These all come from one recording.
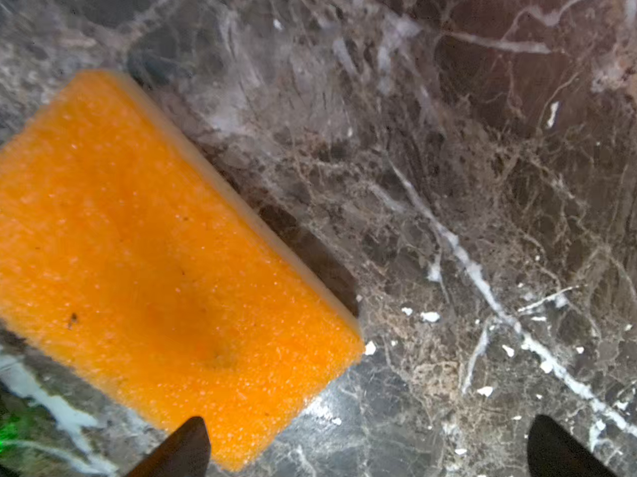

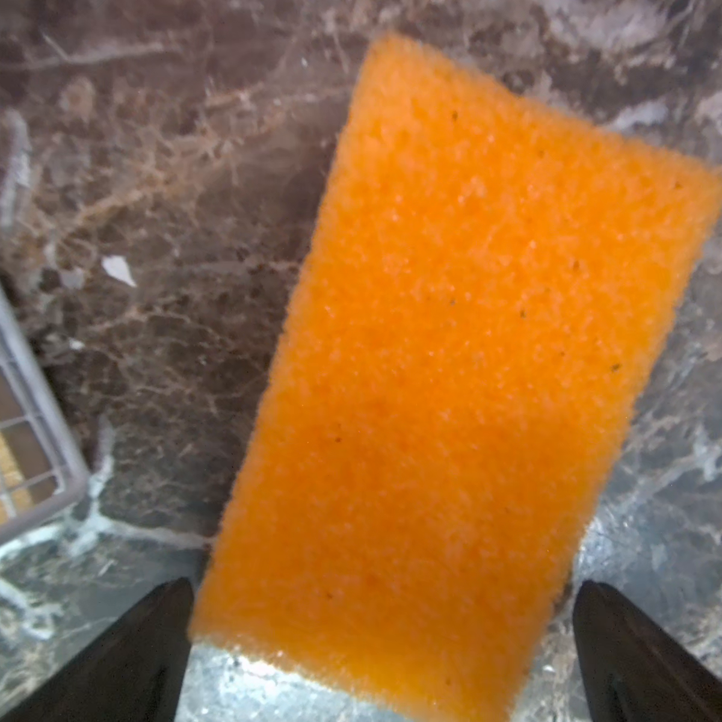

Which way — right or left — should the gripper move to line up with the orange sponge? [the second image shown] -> right
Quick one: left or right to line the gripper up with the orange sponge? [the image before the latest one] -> left
